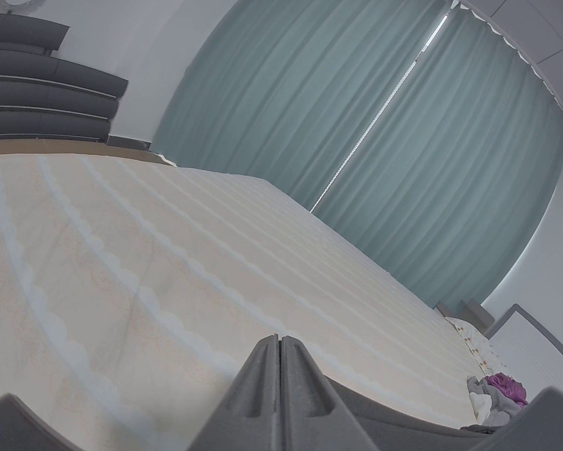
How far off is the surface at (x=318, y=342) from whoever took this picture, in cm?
22.2 cm
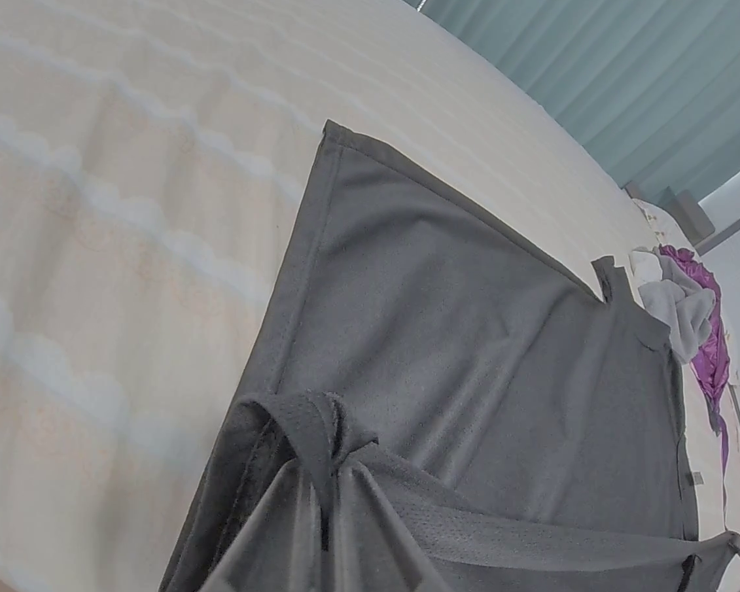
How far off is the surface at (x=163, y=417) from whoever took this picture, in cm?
10.6 cm
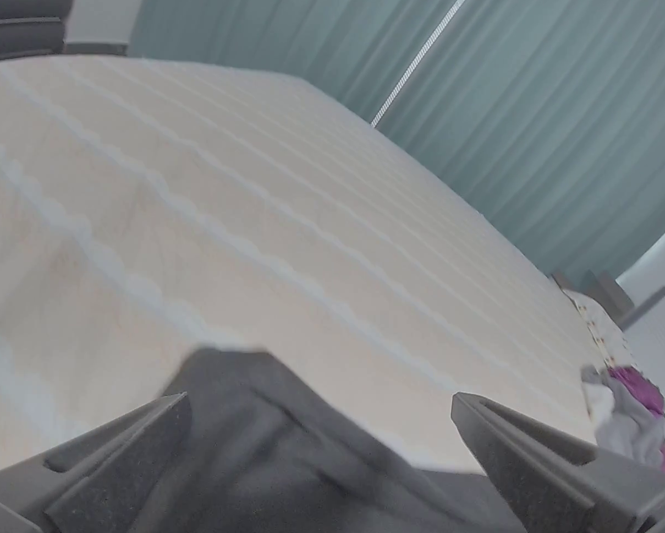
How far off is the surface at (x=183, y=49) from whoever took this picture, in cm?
130.1 cm
